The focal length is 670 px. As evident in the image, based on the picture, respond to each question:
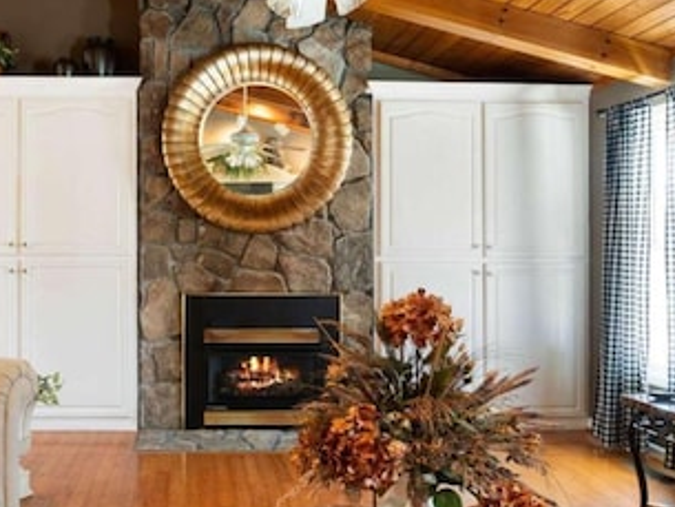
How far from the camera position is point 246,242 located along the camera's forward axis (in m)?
4.33

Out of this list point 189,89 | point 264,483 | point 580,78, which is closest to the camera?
point 264,483

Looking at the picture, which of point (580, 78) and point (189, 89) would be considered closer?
point (189, 89)

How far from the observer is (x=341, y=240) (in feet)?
14.5

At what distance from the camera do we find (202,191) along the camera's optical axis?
420 centimetres

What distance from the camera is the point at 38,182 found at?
4160 millimetres

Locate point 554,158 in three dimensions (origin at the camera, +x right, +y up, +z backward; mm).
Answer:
(1433, 645, -4847)

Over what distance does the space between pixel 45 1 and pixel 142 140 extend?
1.59 meters

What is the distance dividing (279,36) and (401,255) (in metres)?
1.66

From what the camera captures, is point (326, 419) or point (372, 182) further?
point (372, 182)

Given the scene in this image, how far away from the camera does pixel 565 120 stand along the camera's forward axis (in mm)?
4869

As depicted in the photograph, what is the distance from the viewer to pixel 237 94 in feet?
14.0

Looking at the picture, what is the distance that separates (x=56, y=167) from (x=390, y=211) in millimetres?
2241

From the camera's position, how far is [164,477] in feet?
11.8

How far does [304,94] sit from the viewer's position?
171 inches

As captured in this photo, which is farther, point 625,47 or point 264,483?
point 625,47

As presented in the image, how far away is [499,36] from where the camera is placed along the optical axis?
4.16 metres

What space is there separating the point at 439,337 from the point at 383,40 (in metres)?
3.80

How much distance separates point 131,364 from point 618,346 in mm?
3077

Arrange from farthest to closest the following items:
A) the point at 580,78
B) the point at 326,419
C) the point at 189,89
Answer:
the point at 580,78
the point at 189,89
the point at 326,419

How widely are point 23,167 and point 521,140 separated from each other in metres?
3.33

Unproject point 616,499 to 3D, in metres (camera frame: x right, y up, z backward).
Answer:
(1.37, -1.23, -3.61)

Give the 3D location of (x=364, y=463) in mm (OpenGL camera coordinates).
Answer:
(48, -435, -1414)
